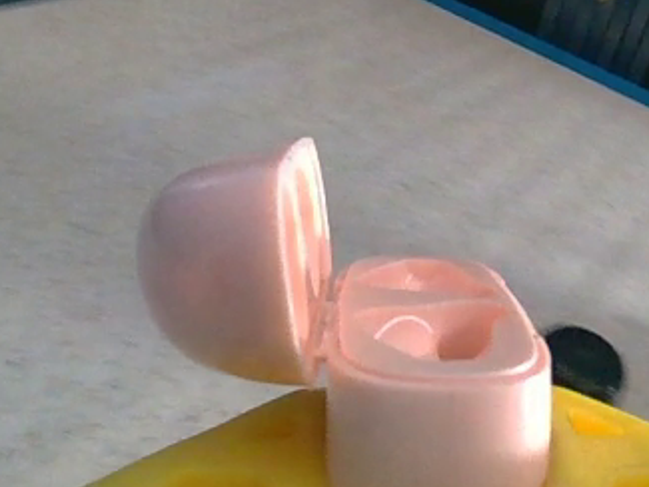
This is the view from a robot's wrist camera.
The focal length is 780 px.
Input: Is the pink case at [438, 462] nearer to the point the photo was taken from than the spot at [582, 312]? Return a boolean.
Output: true
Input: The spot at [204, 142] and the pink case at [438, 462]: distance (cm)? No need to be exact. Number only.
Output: 47
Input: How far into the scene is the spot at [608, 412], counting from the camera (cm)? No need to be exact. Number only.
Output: 8
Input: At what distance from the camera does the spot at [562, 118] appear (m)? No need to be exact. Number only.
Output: 0.64
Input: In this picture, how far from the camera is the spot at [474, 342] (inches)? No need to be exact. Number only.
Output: 3
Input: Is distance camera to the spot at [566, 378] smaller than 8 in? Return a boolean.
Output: false
